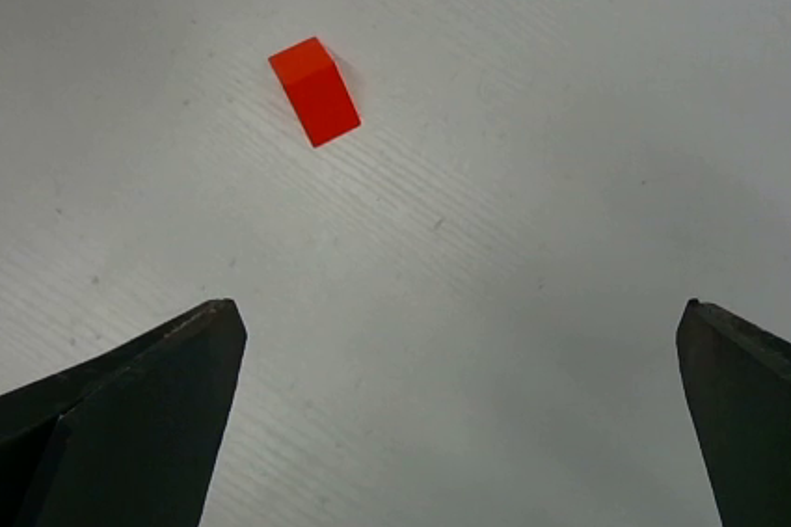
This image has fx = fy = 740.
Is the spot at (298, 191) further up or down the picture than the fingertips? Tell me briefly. In the picture, the spot at (298, 191) appears further up.
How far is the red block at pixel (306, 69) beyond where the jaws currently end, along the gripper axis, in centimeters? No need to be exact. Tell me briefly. 17 centimetres.
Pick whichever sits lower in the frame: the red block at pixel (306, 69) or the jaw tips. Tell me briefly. The jaw tips are lower in the frame.
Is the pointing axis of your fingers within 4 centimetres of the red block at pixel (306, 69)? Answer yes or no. no
